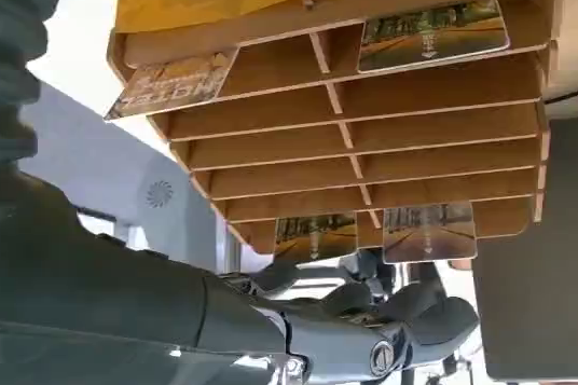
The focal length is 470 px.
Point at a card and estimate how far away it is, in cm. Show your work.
Location: (452, 30)
Edge pixels: (360, 47), (502, 22)
Span in pixels = sqrt((502 - 360)**2 + (47 - 22)**2) = 144 px
Physical span ~ 5.6 cm
Distance = focal length * physical span / span in pixels = 470 * 5.6 / 144 = 18.3 cm
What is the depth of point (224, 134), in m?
0.260
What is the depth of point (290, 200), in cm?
31.3
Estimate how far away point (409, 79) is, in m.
0.247
